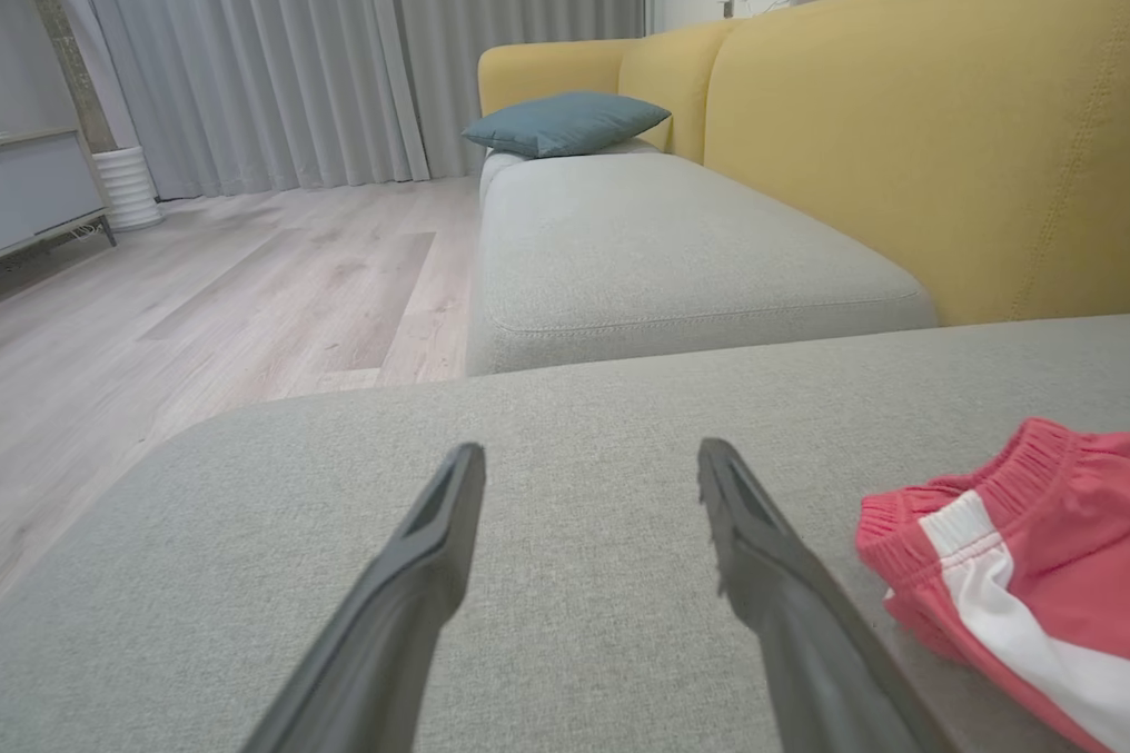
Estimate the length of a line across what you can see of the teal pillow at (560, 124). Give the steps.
Actual size ≈ 65.5 cm
Endpoints: (463, 133), (670, 115)
Apparent size = √((670 - 463)² + (133 - 115)²) = 208 px
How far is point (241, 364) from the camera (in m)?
1.288
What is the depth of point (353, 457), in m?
0.334
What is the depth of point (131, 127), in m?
3.027
